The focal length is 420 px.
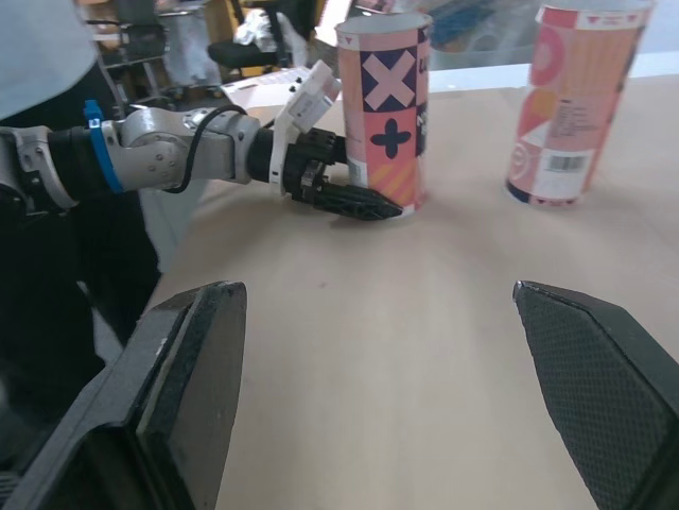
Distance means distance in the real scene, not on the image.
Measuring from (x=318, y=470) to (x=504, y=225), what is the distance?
0.789 ft

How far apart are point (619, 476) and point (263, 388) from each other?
201 millimetres

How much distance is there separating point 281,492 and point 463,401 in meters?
0.10

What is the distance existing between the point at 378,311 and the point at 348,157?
0.478ft

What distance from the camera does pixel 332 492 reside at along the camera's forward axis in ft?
0.64

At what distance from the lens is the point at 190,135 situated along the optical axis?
0.36 meters

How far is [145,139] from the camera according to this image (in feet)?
1.14

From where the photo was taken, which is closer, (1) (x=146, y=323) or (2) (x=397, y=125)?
(1) (x=146, y=323)

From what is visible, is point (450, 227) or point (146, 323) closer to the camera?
point (146, 323)

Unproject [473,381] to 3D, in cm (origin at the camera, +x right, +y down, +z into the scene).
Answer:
(7.4, 7.0, 23.3)

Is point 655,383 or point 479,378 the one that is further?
point 479,378

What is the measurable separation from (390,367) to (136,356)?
0.650 ft

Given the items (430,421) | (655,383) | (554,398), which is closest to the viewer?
(655,383)

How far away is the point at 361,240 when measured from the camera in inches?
13.51

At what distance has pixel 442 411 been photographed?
22.1cm

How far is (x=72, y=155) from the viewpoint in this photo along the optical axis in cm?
33.4

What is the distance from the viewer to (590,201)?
14.18 inches

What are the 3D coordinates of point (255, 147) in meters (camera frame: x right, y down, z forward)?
(-0.077, -0.098, 0.375)

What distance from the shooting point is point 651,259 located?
29.7 centimetres

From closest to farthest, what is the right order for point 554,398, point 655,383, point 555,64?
point 655,383 → point 554,398 → point 555,64

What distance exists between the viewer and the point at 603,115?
30.9cm

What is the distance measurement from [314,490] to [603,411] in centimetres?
16.2

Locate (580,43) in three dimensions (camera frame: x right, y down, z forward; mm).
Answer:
(164, -146, 283)
